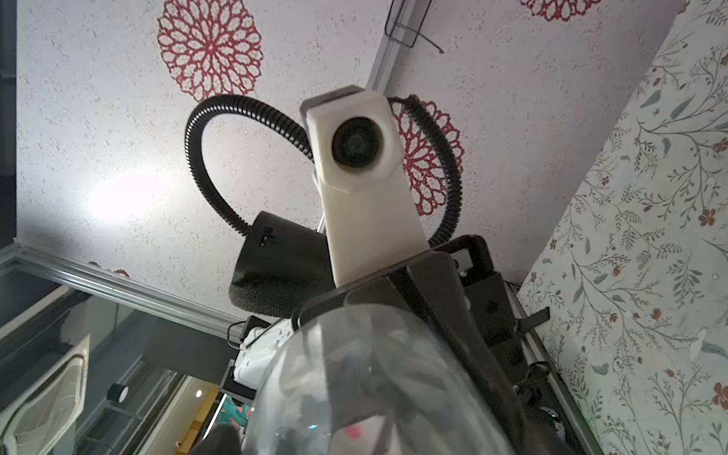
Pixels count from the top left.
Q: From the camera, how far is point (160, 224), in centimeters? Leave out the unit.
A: 73.4
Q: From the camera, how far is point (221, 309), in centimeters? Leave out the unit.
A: 79.4
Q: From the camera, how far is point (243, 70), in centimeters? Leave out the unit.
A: 63.2
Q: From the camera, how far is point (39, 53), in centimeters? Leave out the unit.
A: 64.3
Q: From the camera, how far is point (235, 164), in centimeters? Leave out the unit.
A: 68.9
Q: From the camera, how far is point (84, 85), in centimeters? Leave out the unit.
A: 65.5
